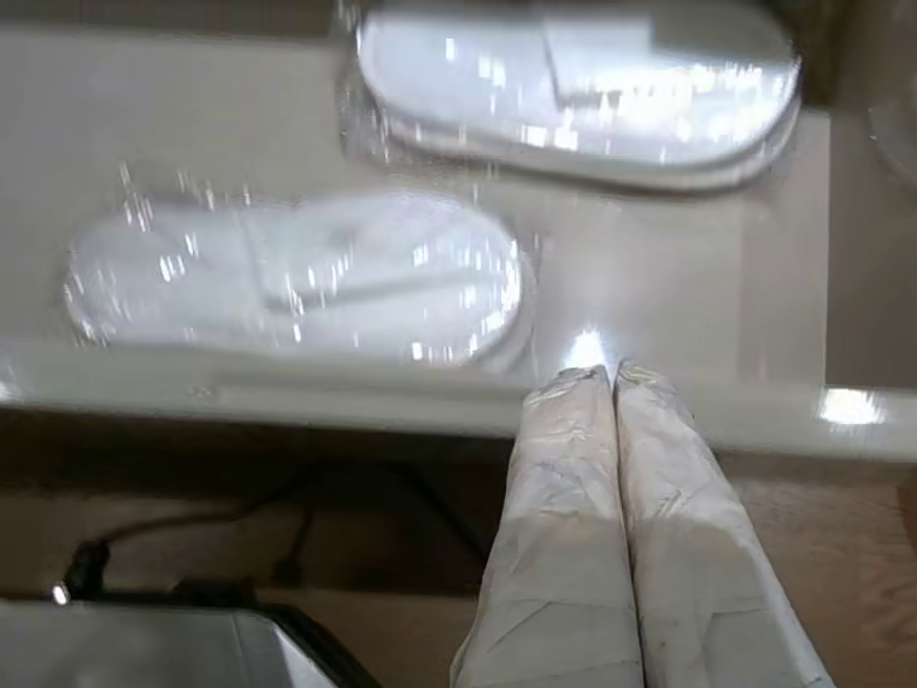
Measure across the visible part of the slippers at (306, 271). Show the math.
Physical span ≈ 27.4 cm
Opposite edges: (69, 256), (530, 286)
Span in the image = √((530 - 69)² + (286 - 256)²) = 462 px
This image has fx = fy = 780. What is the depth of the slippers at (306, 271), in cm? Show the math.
Distance = focal length × physical span / span in the image = 780 × 27.4 / 462 = 46.3 cm
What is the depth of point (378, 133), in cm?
47.9
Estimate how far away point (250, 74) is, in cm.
49.0
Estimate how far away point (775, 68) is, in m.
0.435
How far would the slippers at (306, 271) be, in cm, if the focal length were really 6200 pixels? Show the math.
Distance = focal length × physical span / span in the image = 6200 × 27.4 / 462 = 367.7 cm
